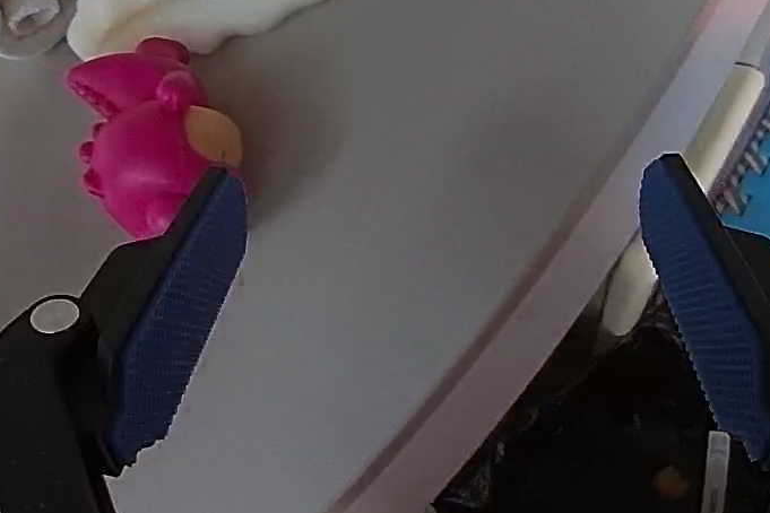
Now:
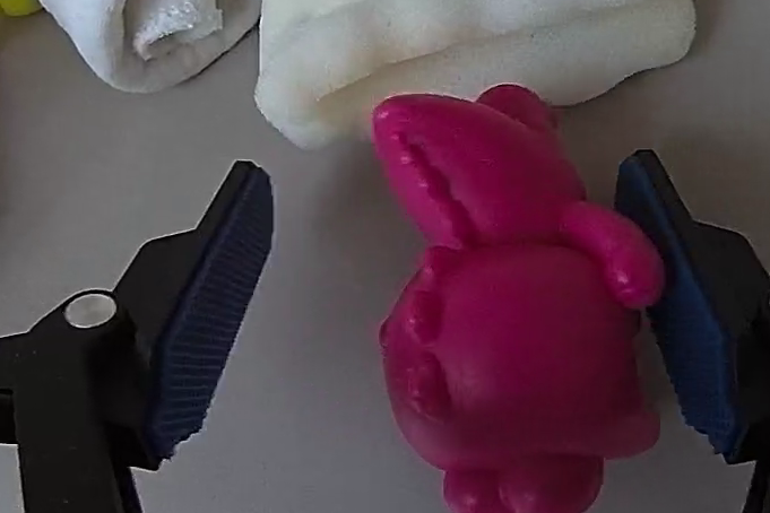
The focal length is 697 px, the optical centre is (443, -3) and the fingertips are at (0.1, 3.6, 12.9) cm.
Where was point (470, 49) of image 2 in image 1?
[177, 0]
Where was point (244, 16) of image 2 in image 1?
[73, 0]
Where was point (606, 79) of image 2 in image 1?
[270, 13]
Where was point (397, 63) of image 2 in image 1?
[137, 12]
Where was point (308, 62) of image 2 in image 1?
[91, 18]
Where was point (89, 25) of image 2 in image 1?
out of view
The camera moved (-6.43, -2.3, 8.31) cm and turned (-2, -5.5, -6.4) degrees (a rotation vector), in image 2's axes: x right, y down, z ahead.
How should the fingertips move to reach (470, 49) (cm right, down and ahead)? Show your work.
Same point in image 1: (177, 0)
Lens distortion: too large to triangulate
Estimated depth: about 12.1 cm
Right of the camera = (x - centre x) * depth / focal length = (470 - 443) * 12.1 / 697 = 0.5 cm
Down from the camera = (y - centre y) * depth / focal length = (49 - (-3)) * 12.1 / 697 = 0.9 cm
From the fingertips = (right, down, depth) - fingertips = (0.5, 0.9, 12.1) - (0.1, 3.6, 12.9) = (0.4, -2.7, -0.8) cm
Is that point where the fingertips would close? no
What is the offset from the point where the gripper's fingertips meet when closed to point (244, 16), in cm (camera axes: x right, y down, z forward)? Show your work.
Same point in image 1: (73, 0)
Lens distortion: too large to triangulate
Estimated depth: about 15.6 cm
Right of the camera = (x - centre x) * depth / focal length = (244 - 443) * 15.6 / 697 = -4.5 cm
Down from the camera = (y - centre y) * depth / focal length = (16 - (-3)) * 15.6 / 697 = 0.4 cm
From the fingertips = (right, down, depth) - fingertips = (-4.5, 0.4, 15.6) - (0.1, 3.6, 12.9) = (-4.6, -3.2, 2.7) cm
Is that point where the fingertips would close? no
